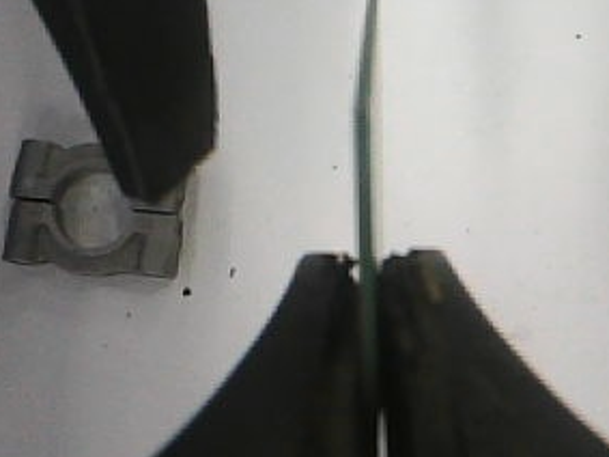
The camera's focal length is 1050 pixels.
the spot at 457,136 range from camera:
33.8 centimeters
farther of the spot at 291,311 and the spot at 280,216:
The spot at 280,216
the spot at 108,294 depth value:
33.6 centimeters
measured depth of the spot at 207,434:
8.1 centimeters
camera-to-spot at 414,320 distance:
9.8 centimeters
distance camera to the spot at 39,434:
33.1 centimeters
